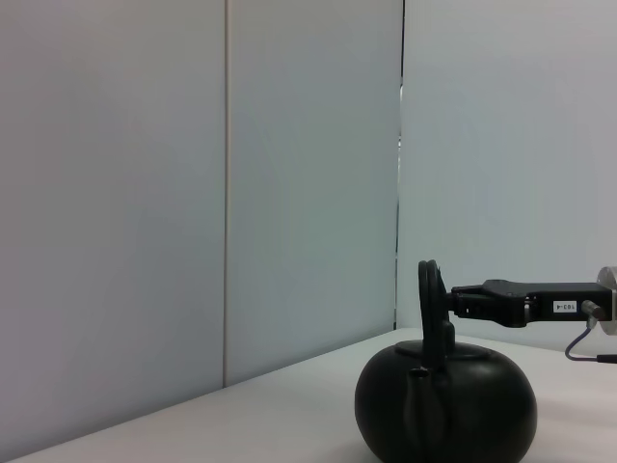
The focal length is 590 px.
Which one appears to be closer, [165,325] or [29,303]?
[29,303]

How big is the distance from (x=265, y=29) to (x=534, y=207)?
0.45 meters

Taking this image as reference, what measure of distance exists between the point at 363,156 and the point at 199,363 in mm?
395

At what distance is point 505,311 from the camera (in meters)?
0.46

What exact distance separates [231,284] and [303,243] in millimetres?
135

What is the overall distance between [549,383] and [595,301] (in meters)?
0.24

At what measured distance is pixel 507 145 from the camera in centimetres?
84.5

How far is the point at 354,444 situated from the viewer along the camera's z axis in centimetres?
50.2

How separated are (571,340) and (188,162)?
22.79 inches

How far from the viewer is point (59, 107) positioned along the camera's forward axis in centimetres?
48.6

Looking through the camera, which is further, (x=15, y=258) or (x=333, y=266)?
(x=333, y=266)

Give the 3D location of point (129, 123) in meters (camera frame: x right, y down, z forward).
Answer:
(-0.157, -0.100, 0.538)

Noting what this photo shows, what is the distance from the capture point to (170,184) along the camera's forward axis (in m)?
0.58

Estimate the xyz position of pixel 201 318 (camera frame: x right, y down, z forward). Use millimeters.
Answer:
(-107, 90, 621)

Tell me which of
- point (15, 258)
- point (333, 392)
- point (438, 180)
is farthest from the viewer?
point (438, 180)

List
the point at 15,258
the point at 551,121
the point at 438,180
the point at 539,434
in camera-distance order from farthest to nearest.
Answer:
the point at 438,180, the point at 551,121, the point at 539,434, the point at 15,258

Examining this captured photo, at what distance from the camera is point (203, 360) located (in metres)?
0.63

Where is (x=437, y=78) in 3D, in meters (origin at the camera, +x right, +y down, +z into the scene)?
(0.207, -0.238, 0.903)

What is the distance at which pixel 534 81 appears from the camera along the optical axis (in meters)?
0.82

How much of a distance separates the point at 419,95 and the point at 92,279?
602 mm

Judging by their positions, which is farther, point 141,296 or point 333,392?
point 333,392

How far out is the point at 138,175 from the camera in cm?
54.9

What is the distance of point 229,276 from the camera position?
65.1 cm
